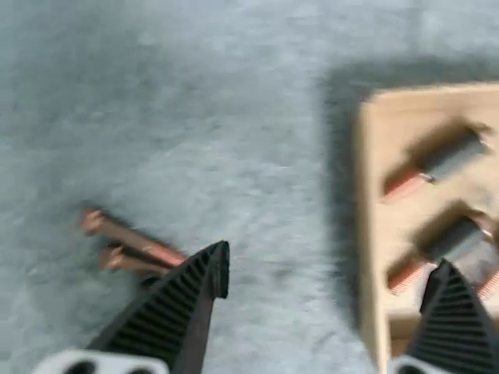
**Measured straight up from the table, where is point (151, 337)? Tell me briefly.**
It's 15.4 centimeters up.

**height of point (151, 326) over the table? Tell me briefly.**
It's 15.0 centimeters up.

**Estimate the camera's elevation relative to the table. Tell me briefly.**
The camera is at 23.1 centimeters.

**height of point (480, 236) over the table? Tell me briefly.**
Its height is 1.6 centimeters.

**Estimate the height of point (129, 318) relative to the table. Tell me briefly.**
Its height is 15.1 centimeters.

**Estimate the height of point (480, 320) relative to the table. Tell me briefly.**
It's 14.8 centimeters up.

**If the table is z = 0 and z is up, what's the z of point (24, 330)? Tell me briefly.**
It's 0.0 centimeters up.

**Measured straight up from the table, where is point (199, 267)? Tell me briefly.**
Its height is 12.4 centimeters.

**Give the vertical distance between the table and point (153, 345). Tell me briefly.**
It's 15.5 centimeters up.

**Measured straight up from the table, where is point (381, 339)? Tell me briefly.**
It's 3.7 centimeters up.

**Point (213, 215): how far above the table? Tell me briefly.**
It's 0.0 centimeters up.

